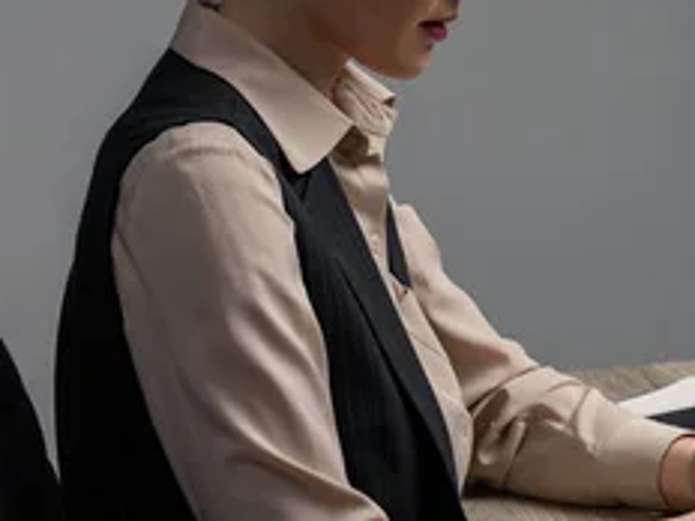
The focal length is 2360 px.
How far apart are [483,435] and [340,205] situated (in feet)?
1.05

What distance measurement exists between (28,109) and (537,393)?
1583 millimetres

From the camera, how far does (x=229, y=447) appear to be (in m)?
1.72

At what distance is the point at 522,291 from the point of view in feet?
13.1

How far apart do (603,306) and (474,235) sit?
0.30 metres

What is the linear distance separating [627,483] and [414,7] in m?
0.49

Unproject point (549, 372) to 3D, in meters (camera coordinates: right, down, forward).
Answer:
(0.19, 0.11, 2.23)

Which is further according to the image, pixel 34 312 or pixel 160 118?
pixel 34 312

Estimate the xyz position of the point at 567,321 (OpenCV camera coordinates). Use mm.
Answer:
(376, 105, 4033)

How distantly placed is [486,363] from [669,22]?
1.88m

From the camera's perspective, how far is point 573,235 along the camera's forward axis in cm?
400

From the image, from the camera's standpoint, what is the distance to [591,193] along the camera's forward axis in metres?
4.00

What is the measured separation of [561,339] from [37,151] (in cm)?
100

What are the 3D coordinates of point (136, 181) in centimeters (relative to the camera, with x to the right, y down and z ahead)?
(-16, -6, 178)

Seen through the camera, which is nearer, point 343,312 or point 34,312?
point 343,312

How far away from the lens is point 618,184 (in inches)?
158

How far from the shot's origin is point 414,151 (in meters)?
3.84

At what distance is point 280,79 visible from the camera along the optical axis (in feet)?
6.21

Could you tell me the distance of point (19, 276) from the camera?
3.62 metres

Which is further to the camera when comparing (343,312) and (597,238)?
(597,238)

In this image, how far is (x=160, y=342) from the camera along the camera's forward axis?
5.76 ft
